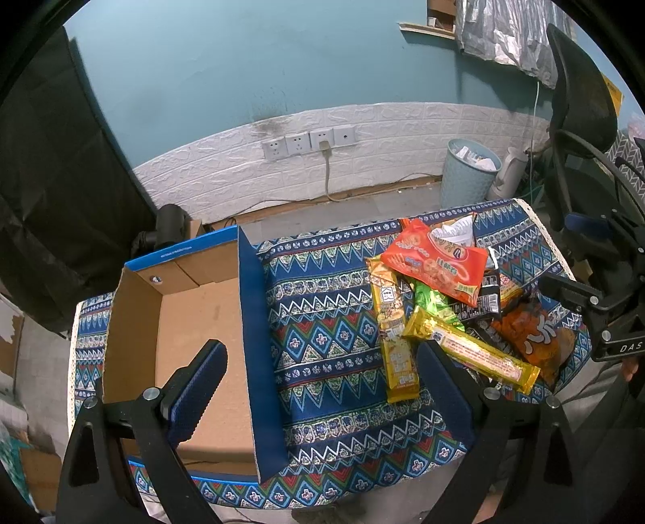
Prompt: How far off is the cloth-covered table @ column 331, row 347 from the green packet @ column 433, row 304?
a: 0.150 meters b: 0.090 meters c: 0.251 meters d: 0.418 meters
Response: a

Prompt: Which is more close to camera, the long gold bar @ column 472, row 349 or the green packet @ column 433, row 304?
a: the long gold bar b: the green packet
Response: a

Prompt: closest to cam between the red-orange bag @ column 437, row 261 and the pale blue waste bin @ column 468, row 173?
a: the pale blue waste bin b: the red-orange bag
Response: b

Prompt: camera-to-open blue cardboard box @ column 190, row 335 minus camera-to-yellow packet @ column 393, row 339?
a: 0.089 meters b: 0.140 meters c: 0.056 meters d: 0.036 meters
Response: c

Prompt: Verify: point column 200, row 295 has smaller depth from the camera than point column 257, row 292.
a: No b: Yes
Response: a

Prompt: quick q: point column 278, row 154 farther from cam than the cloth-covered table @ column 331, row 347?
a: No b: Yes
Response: b

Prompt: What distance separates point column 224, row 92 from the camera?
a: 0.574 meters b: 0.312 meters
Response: a

